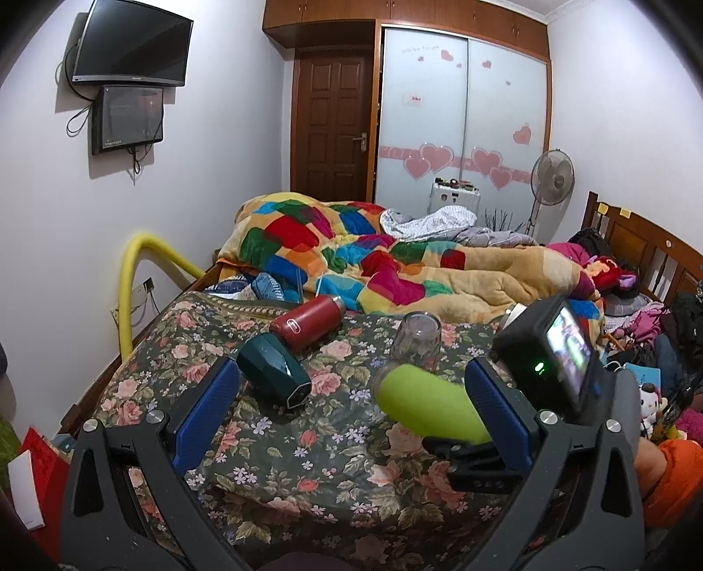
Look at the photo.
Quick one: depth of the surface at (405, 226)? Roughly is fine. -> Approximately 111 centimetres.
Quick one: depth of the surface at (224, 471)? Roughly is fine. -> Approximately 22 centimetres.
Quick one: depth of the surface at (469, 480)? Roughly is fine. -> Approximately 12 centimetres.
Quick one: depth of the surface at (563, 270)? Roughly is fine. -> Approximately 65 centimetres.
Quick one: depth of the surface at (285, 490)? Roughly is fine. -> Approximately 22 centimetres.
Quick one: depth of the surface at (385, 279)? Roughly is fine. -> Approximately 71 centimetres.
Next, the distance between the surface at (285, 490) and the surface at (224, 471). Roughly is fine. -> Approximately 7 centimetres.
